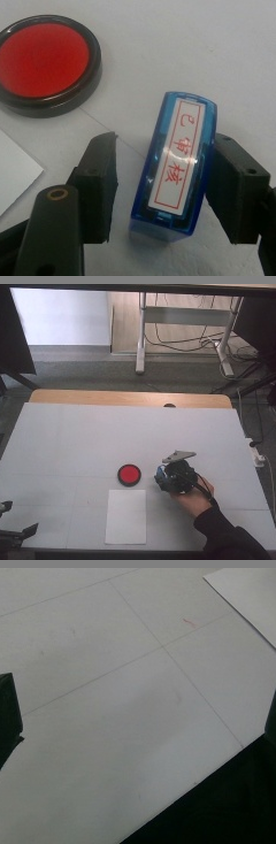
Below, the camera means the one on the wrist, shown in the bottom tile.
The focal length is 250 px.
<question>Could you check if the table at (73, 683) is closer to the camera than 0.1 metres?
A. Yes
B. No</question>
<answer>B</answer>
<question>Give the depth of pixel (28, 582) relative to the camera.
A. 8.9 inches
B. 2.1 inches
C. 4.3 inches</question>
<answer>A</answer>
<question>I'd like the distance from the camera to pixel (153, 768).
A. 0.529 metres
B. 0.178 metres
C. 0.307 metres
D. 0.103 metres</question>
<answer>B</answer>
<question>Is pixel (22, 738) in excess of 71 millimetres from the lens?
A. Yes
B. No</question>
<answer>A</answer>
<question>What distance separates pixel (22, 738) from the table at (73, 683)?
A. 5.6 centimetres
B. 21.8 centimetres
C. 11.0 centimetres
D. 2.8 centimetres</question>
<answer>A</answer>
